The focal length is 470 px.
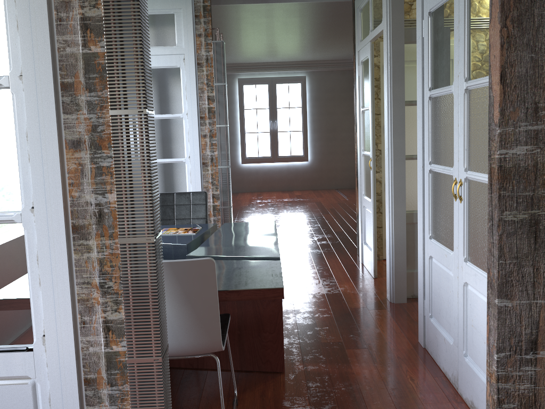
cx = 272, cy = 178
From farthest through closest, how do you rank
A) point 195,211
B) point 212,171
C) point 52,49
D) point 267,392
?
1. point 212,171
2. point 195,211
3. point 267,392
4. point 52,49

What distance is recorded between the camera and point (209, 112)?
180 inches

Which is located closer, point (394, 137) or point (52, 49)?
point (52, 49)

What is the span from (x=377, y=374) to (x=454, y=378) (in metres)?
0.42

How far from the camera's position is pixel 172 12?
448 cm

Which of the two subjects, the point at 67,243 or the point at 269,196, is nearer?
the point at 67,243

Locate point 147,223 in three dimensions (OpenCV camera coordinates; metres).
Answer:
(-0.39, 0.14, 1.48)

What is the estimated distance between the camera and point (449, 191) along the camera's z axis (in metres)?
2.55

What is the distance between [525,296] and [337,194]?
8.93m

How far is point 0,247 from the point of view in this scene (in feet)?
5.05

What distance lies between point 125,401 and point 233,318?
1.25 m

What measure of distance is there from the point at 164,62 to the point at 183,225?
5.34 ft

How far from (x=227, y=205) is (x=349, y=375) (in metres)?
2.28

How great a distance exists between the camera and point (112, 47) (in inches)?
56.0

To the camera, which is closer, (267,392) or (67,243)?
(67,243)

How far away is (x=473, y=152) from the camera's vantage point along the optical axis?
2234 mm

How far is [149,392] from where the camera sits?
1.53 meters

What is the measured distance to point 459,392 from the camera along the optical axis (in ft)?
8.13

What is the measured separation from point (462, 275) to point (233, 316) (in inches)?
51.0

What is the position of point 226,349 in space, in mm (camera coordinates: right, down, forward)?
(-274, 1016, 2803)

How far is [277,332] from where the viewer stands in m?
2.74

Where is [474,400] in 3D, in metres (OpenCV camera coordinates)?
(0.98, 1.08, 2.29)

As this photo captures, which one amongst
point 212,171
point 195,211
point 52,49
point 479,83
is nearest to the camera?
point 52,49
